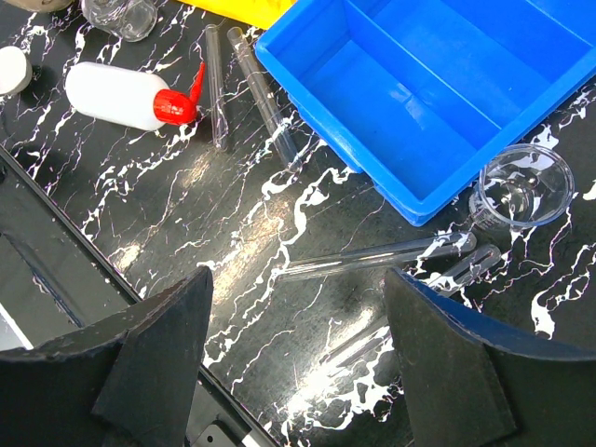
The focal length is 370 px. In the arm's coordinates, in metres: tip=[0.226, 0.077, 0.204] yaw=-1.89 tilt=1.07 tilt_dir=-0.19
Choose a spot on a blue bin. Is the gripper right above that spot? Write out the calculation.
Blue bin: pixel (416, 88)
Where the gripper would land: (352, 285)
Gap right in the image ≈ 0.067 m
Gap up in the image ≈ 0.172 m
Image right, in the arm's axes = (cos(yaw), sin(yaw)) = (cos(-1.89), sin(-1.89)) = (-0.314, -0.949)
Image up, in the arm's axes = (-sin(yaw), cos(yaw)) = (0.949, -0.314)
Move = gap right × image right + gap up × image up = 0.067 × (-0.314, -0.949) + 0.172 × (0.949, -0.314) = (0.142, -0.118) m
Target = tip + move = (0.226, 0.077) + (0.142, -0.118) = (0.368, -0.041) m
Length of the move = √(0.142² + (-0.118)²) = 0.185 m
Lined up (within 0.02 m)? 0.185 ≥ 0.02, so no
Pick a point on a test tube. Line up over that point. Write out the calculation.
Test tube: pixel (251, 69)
Where the gripper would land: (352, 285)
Gap right in the image ≈ -0.099 m
Gap up in the image ≈ 0.233 m
Image right, in the arm's axes = (cos(yaw), sin(yaw)) = (cos(-1.89), sin(-1.89)) = (-0.314, -0.949)
Image up, in the arm's axes = (-sin(yaw), cos(yaw)) = (0.949, -0.314)
Move = gap right × image right + gap up × image up = -0.099 × (-0.314, -0.949) + 0.233 × (0.949, -0.314) = (0.252, 0.021) m
Target = tip + move = (0.226, 0.077) + (0.252, 0.021) = (0.478, 0.098) m
Length of the move = √(0.252² + 0.021²) = 0.253 m
Lined up to begin with (within 0.02 m)? 0.253 ≥ 0.02, so no
